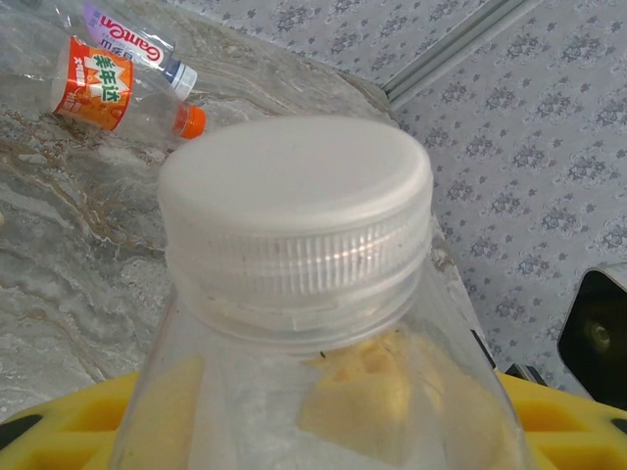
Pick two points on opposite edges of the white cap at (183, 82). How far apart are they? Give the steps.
True span ≈ 3.0 cm
Opposite edges: (177, 96), (190, 67)
Span in the image = √((190 - 177)² + (96 - 67)²) = 32 px
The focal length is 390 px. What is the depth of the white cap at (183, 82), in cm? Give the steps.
Depth = focal length · true span / span in the image = 390 · 3.0 / 32 = 36.6 cm
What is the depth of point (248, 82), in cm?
47.3
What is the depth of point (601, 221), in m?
0.577
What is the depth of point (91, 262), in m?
0.276
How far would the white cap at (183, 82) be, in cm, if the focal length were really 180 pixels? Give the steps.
Depth = focal length · true span / span in the image = 180 · 3.0 / 32 = 16.9 cm
